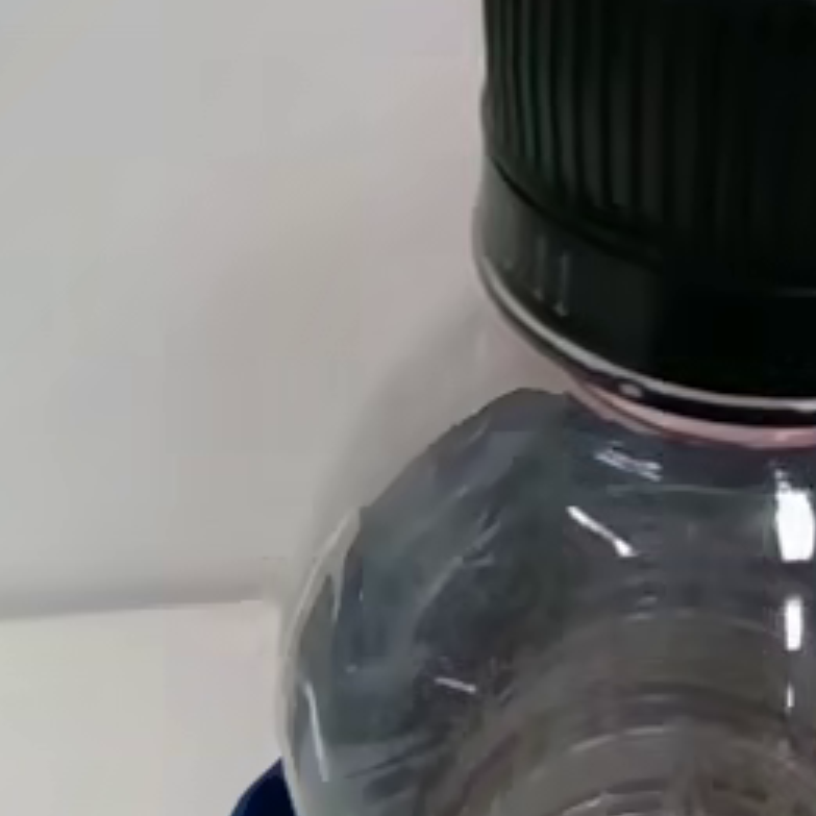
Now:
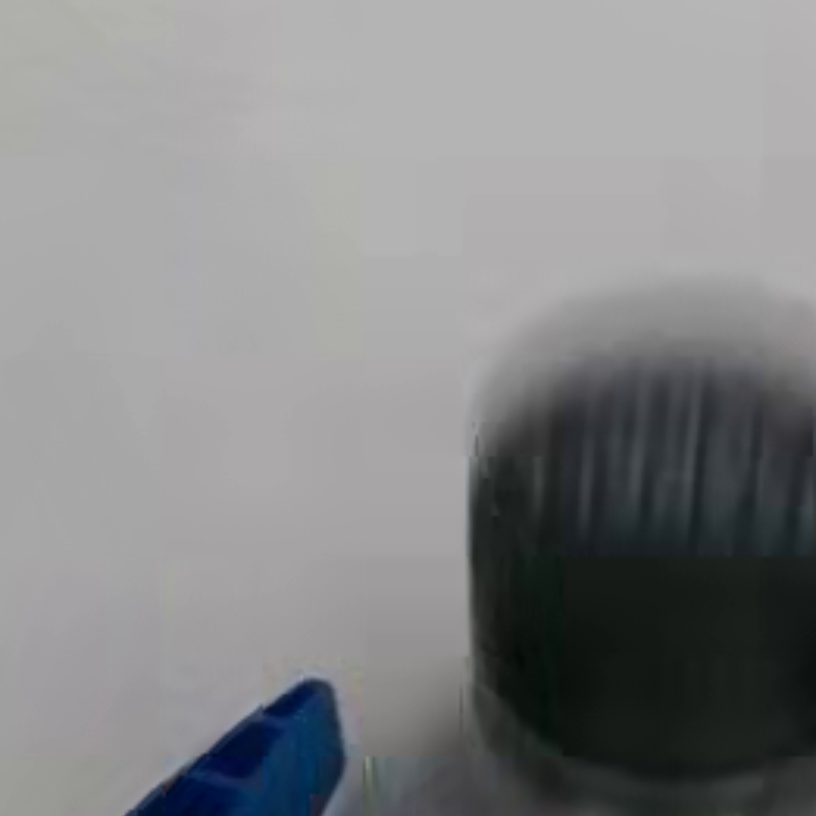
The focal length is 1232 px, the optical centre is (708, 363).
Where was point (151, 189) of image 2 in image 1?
out of view
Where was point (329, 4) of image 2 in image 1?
out of view
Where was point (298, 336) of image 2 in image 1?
out of view
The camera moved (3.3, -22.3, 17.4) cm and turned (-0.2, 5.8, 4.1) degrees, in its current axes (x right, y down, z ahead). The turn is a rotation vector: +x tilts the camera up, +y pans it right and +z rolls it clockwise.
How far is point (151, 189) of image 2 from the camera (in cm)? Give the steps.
In image 1: out of view, so can't triangulate
Depth by eye ≈ 17.7 cm
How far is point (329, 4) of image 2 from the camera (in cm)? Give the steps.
In image 1: out of view, so can't triangulate
Depth by eye ≈ 17.6 cm
